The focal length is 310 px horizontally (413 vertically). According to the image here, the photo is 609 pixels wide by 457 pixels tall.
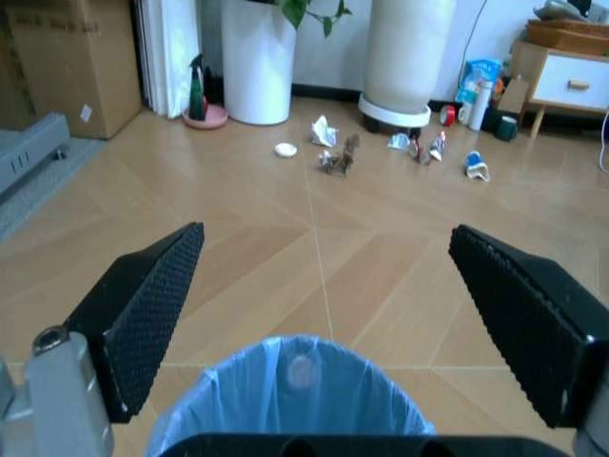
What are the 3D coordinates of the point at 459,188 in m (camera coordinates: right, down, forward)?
(0.650, -0.124, 1.259)

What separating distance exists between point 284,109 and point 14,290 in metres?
1.204

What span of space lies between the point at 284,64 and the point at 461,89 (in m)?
1.203

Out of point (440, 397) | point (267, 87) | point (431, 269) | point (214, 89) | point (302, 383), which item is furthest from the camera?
point (214, 89)

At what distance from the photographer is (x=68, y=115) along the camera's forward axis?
1143 millimetres

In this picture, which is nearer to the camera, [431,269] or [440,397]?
[440,397]

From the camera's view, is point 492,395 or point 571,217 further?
point 571,217

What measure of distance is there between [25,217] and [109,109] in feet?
1.670

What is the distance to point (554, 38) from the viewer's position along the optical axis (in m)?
1.713

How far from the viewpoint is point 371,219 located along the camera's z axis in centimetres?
101.0

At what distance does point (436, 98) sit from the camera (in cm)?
206.6

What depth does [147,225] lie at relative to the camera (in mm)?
848

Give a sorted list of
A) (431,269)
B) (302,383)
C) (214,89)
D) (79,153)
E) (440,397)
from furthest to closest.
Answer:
(214,89), (79,153), (431,269), (440,397), (302,383)

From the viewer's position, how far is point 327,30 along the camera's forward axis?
140.5 centimetres

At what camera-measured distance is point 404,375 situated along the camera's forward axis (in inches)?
23.85

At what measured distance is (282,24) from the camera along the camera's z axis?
1.363m

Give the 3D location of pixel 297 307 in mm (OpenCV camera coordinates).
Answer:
(-11, 134, 700)

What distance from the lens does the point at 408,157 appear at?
4.706ft

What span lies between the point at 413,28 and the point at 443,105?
838 millimetres

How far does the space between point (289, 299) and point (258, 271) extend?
10.6 centimetres

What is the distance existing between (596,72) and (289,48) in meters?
1.764

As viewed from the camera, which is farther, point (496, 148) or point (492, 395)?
point (496, 148)

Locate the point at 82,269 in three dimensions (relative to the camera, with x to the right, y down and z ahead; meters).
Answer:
(-0.509, 0.071, 0.700)
